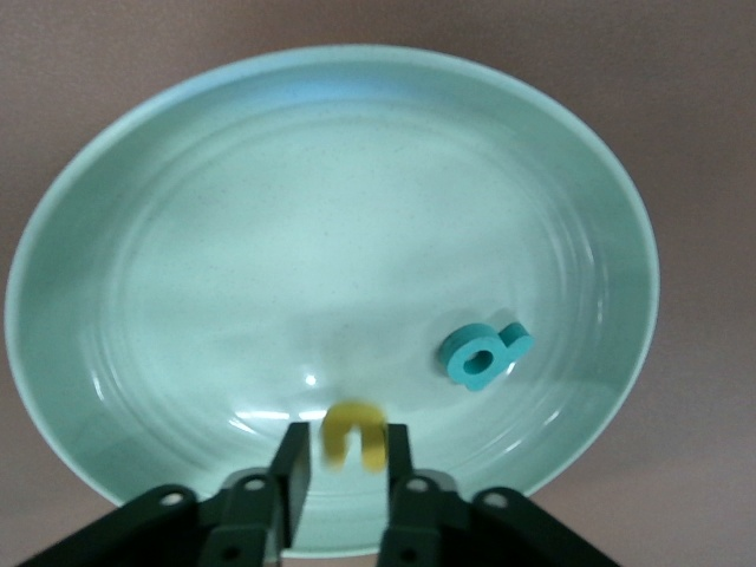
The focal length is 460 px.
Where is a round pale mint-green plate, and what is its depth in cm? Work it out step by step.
Pixel: (142, 213)
Edge pixels: (28, 411), (632, 184)
Span in pixels = sqrt((632 - 28)**2 + (411 - 184)**2) = 645 px
Physical span ~ 18.3 cm
Depth = focal length * physical span / span in pixels = 460 * 18.3 / 645 = 13.1 cm
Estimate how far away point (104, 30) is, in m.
0.110
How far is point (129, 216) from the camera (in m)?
0.126
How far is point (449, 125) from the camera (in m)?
0.124
